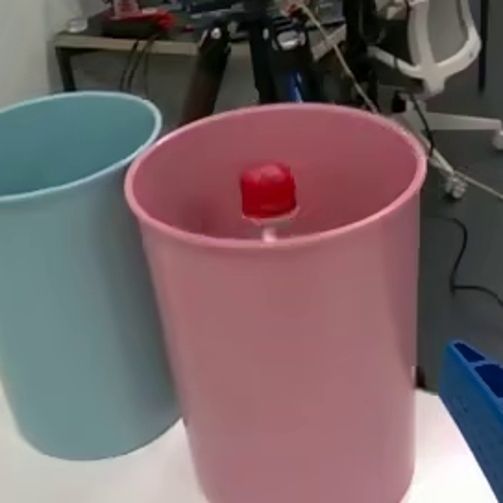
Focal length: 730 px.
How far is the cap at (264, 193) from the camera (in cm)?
40.6
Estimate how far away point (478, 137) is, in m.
2.615
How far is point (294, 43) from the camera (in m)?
0.915
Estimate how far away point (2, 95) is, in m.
1.948
